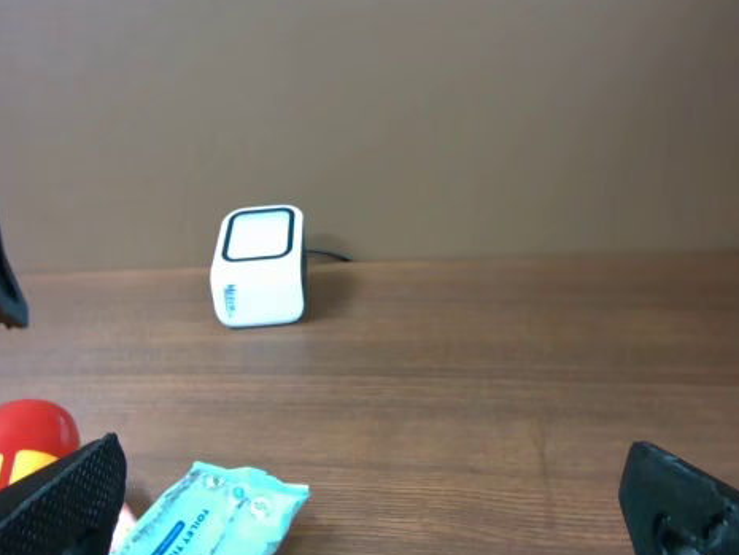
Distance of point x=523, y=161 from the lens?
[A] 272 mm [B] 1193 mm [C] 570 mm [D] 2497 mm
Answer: [C] 570 mm
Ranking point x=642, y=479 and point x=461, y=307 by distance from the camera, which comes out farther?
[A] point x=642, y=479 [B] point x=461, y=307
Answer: [B] point x=461, y=307
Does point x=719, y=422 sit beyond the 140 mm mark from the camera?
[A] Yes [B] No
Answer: [A] Yes
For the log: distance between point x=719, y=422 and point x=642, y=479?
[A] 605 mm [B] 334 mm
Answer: [B] 334 mm
